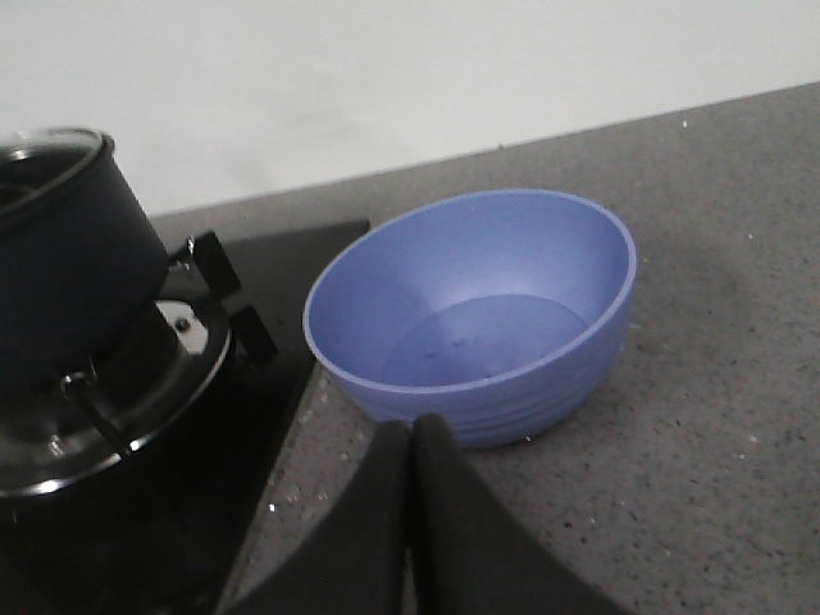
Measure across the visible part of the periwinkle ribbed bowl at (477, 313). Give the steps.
Physical size ≈ 14.6 cm
Opposite edges: (313, 288), (624, 336)
Size in pixels = √((624 - 313)² + (336 - 288)²) = 315 px
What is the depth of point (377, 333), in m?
0.34
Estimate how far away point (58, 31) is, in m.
0.55
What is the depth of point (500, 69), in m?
0.53
